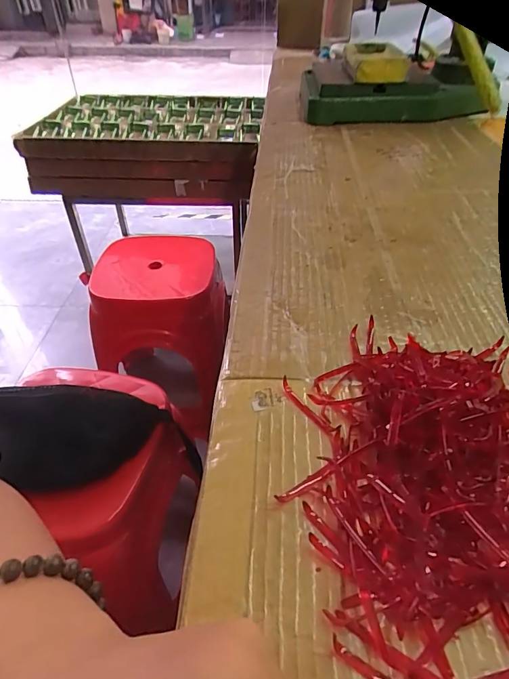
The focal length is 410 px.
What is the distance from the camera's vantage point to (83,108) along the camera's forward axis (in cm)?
118.0

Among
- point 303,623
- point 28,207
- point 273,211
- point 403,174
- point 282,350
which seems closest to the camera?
point 303,623

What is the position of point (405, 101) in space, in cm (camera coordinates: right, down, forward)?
(21.1, -33.2, 57.9)

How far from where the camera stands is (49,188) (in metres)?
1.091

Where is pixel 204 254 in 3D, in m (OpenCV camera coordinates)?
(-0.111, -0.189, 0.922)

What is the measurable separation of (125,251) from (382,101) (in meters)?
0.631

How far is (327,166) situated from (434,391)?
365 millimetres

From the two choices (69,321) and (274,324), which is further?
(69,321)

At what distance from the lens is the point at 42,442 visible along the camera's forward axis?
52.4cm

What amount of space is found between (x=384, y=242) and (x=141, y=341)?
629 mm

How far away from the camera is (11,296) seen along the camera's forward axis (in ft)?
5.227

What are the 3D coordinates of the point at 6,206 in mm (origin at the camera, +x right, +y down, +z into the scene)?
(-1272, -682, 2122)

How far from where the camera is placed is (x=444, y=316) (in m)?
0.286

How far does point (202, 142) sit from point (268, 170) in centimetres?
60.6

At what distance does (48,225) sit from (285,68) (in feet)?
4.683

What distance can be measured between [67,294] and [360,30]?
1.269 meters

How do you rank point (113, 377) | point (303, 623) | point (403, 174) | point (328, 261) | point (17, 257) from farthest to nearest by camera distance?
1. point (17, 257)
2. point (113, 377)
3. point (403, 174)
4. point (328, 261)
5. point (303, 623)

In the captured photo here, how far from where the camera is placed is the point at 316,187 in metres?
0.448

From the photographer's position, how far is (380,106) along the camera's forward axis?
582 mm

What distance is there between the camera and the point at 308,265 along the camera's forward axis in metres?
0.332

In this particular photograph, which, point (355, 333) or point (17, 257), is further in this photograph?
point (17, 257)

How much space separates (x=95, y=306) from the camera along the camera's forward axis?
2.823 feet

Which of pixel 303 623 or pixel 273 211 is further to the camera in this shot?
pixel 273 211
